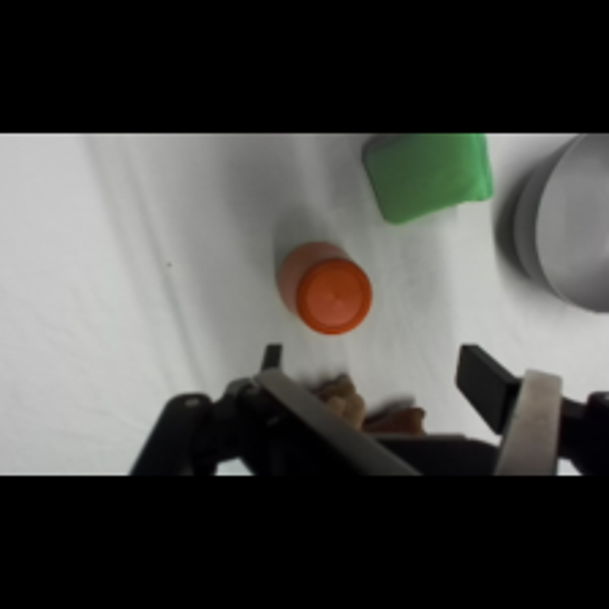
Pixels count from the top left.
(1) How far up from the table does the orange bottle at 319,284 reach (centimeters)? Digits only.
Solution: 9.4
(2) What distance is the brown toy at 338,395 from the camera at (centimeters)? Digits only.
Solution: 33.7
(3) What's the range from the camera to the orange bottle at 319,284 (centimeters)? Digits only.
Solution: 24.5
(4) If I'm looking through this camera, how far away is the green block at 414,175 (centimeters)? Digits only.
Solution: 28.8
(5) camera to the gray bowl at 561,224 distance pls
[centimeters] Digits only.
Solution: 34.7
